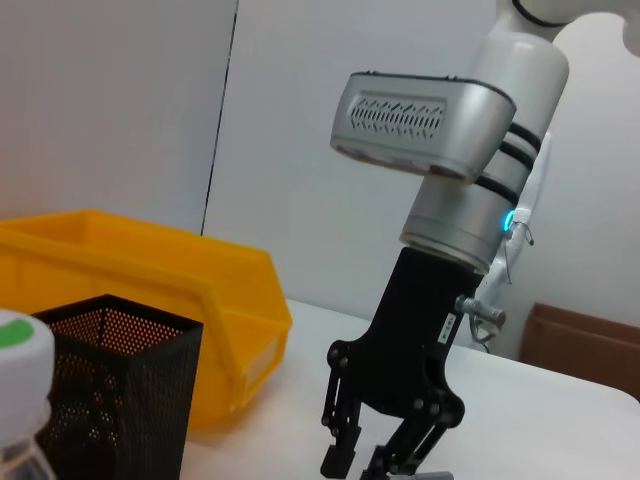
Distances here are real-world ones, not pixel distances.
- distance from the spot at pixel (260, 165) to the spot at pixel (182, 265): 330 millimetres
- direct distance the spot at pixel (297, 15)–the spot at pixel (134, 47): 259 millimetres
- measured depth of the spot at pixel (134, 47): 646 millimetres
